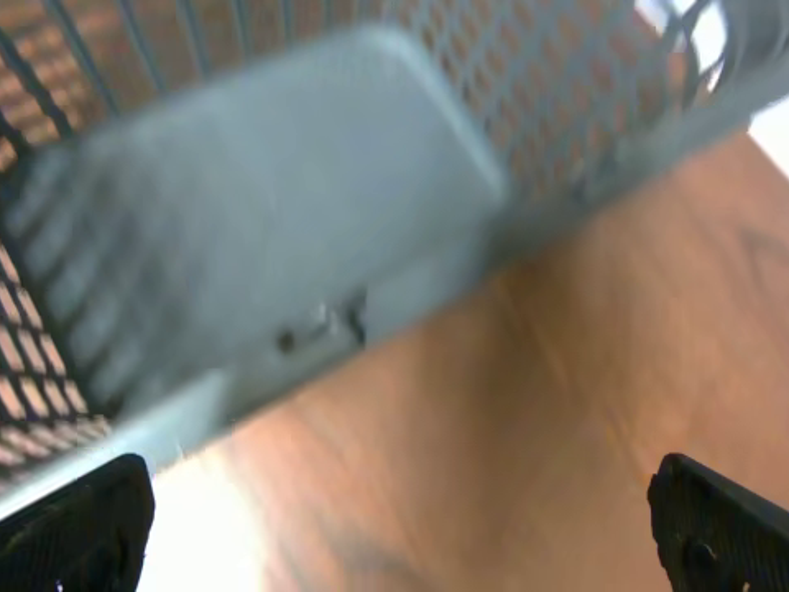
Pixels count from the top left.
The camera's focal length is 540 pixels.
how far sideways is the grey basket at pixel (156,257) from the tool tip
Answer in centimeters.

18.3cm to the left.

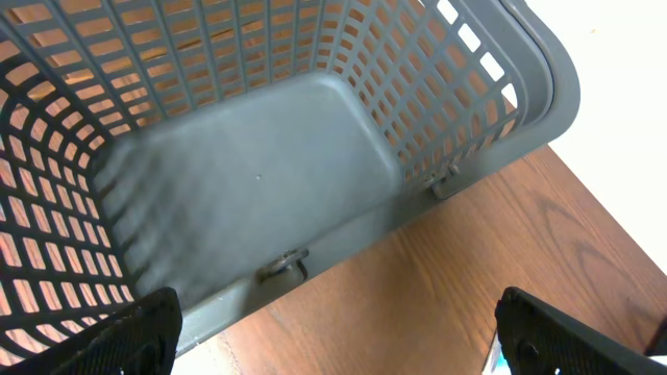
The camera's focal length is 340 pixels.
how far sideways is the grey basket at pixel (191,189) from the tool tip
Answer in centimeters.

18.2cm to the left.

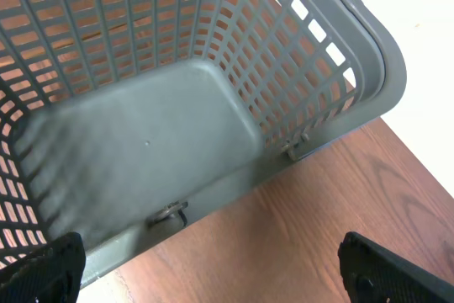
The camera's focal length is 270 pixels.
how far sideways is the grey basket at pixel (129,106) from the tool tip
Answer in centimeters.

13.8cm to the left.

